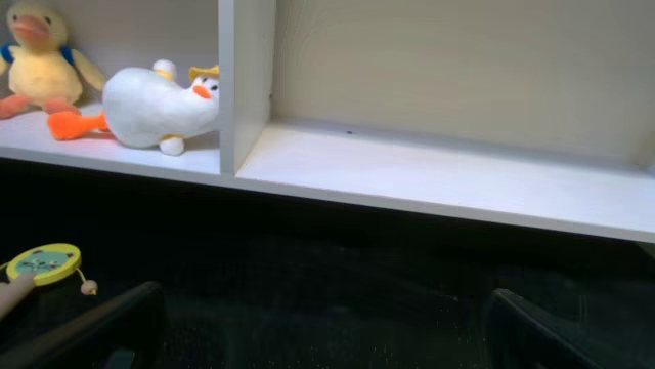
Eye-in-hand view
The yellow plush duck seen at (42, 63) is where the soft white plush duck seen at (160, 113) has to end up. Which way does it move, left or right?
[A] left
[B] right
[A] left
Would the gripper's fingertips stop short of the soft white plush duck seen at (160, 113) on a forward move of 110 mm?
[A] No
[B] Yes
[B] Yes
